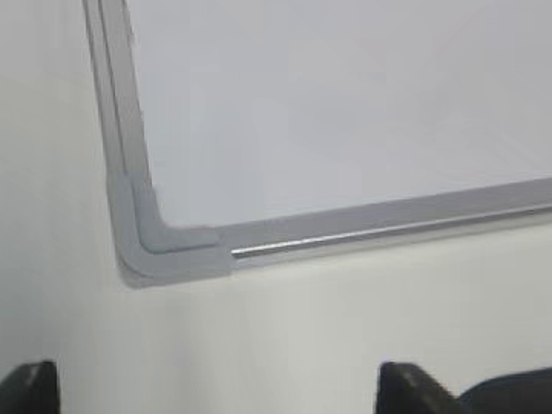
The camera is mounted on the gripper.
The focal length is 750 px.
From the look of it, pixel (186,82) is 35 centimeters from the camera.
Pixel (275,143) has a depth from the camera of 34 centimeters.
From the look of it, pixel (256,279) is 32 centimeters from the camera.
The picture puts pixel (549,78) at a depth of 37 centimeters.
